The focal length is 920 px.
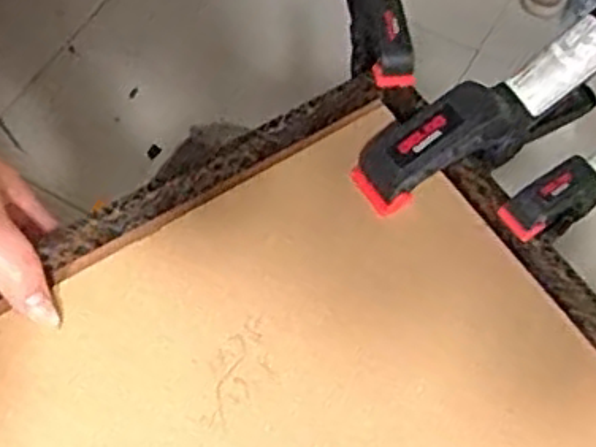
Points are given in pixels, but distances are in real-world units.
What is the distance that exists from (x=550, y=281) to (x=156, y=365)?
194 millimetres

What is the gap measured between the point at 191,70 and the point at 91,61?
168 mm

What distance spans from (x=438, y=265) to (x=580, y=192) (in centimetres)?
7.8

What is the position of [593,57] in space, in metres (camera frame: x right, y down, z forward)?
(0.150, -0.084, 0.471)

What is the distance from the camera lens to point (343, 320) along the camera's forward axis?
17.29 inches

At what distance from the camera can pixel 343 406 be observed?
0.418 metres

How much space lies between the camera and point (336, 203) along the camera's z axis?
1.546ft

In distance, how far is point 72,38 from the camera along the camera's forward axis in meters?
1.544

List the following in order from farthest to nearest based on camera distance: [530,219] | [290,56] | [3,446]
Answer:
[290,56] → [530,219] → [3,446]

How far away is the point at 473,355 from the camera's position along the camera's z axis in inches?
17.20

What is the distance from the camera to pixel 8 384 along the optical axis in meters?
0.412

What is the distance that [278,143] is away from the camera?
0.471 meters

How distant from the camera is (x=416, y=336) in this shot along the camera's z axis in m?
0.439

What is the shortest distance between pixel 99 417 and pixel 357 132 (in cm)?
20.2

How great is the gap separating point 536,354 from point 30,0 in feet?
4.447

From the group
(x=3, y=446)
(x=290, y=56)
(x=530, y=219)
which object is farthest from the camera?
(x=290, y=56)

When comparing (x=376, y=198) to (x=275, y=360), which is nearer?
(x=275, y=360)

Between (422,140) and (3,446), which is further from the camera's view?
(422,140)

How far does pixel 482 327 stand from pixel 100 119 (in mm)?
1178

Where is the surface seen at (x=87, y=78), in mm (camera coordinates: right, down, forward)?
(-354, -244, 1538)

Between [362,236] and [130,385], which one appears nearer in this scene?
[130,385]

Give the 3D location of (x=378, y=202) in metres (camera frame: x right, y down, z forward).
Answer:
(0.041, -0.011, 0.471)

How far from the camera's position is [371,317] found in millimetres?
442
